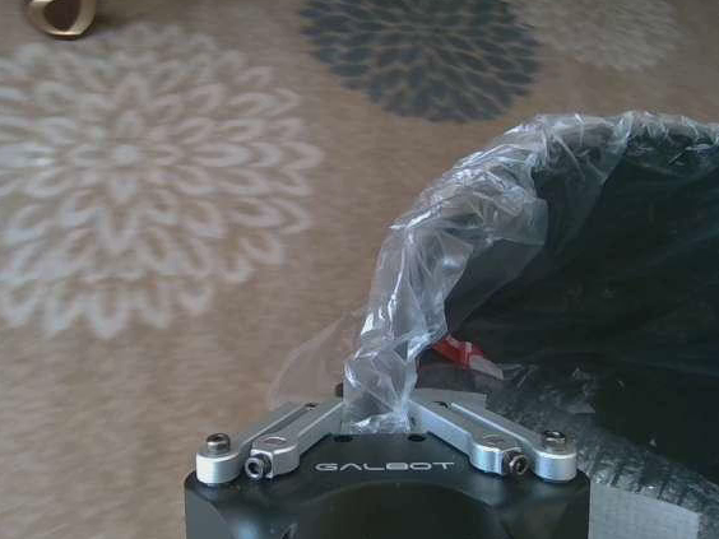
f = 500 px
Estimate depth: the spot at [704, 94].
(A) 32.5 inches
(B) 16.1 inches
(A)
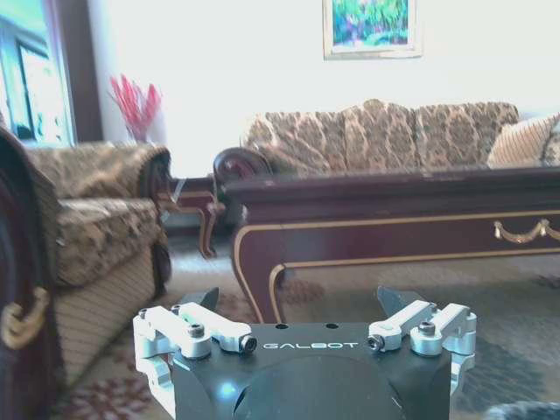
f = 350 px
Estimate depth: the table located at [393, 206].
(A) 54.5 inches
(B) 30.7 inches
(B)
